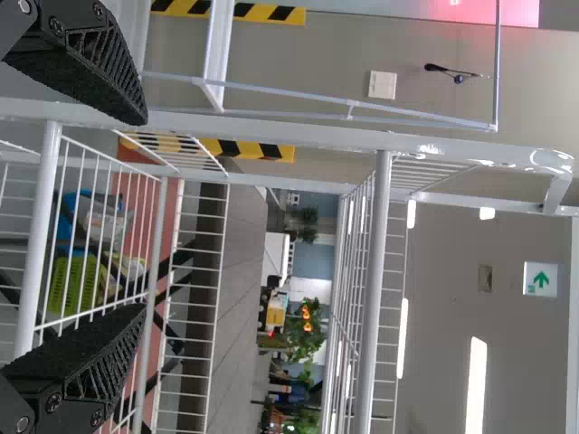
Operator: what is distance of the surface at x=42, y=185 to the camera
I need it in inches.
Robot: Close to 11.3 in.
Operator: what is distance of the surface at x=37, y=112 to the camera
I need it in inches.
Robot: Close to 11.2 in.
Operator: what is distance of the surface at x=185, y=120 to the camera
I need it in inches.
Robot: Close to 11.1 in.
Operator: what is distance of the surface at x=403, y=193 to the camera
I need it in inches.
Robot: Close to 20.9 in.
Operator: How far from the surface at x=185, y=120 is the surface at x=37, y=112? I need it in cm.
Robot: 12.2 cm
